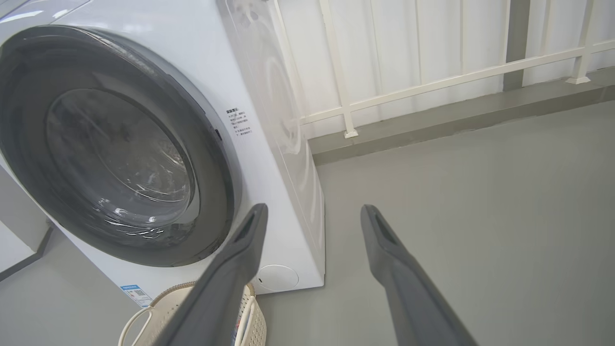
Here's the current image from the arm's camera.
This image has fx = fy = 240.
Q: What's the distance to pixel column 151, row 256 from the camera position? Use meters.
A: 0.54
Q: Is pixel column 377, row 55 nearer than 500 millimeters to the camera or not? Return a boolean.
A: false
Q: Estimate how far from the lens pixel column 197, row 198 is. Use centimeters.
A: 46
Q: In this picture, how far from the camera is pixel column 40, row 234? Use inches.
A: 54
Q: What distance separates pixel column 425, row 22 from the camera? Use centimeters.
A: 107
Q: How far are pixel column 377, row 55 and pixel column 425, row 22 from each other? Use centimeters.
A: 25
